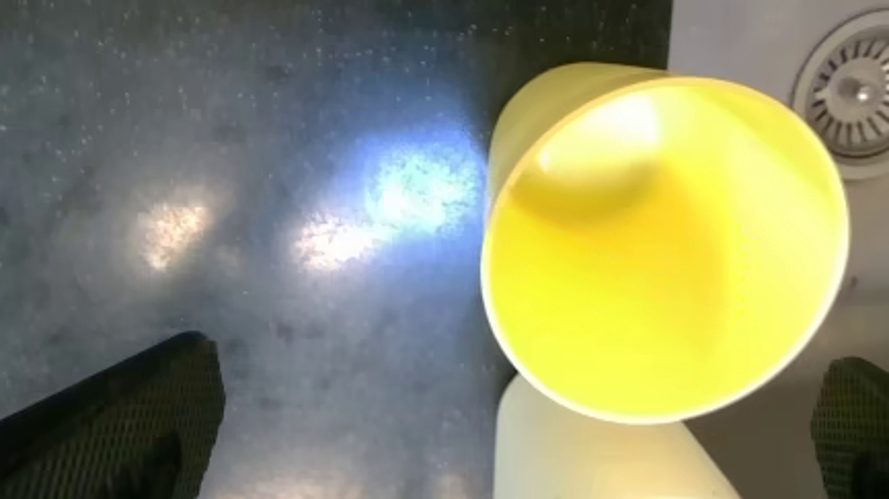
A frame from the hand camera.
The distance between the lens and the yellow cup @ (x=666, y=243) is 19.3cm.
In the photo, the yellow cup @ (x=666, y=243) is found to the right of the gripper.
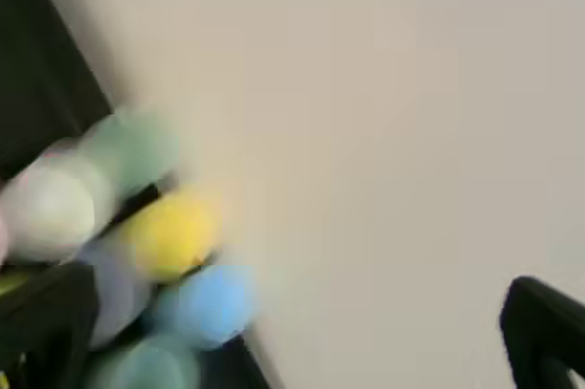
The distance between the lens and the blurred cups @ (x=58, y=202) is 35.6cm.
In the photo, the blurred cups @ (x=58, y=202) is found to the left of the gripper.
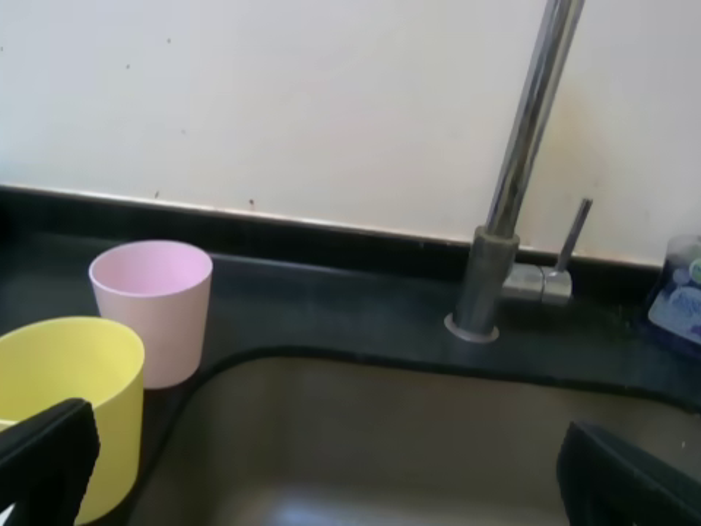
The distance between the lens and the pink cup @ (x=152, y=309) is 29.4cm.
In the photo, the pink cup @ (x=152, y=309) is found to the left of the gripper.
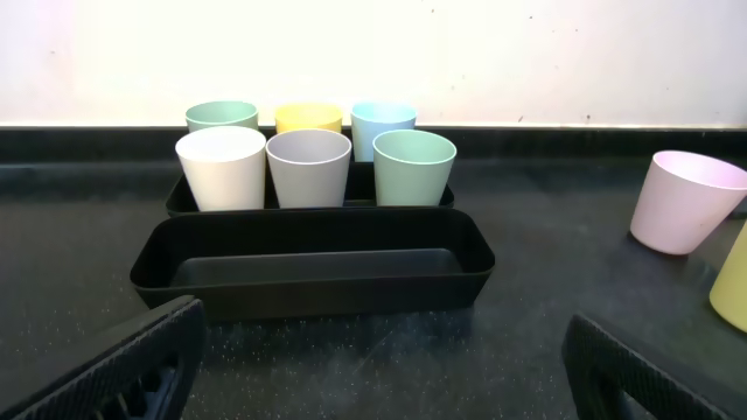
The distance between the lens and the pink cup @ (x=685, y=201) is 33.4cm.
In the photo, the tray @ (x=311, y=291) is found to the left of the gripper.
